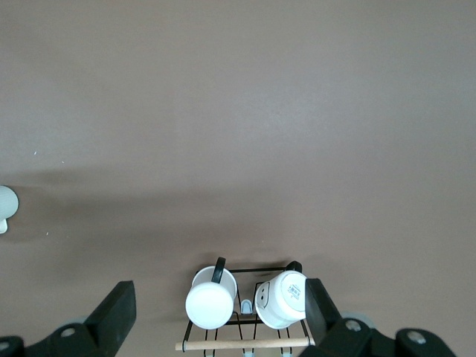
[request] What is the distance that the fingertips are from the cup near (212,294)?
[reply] approximately 37.8 centimetres
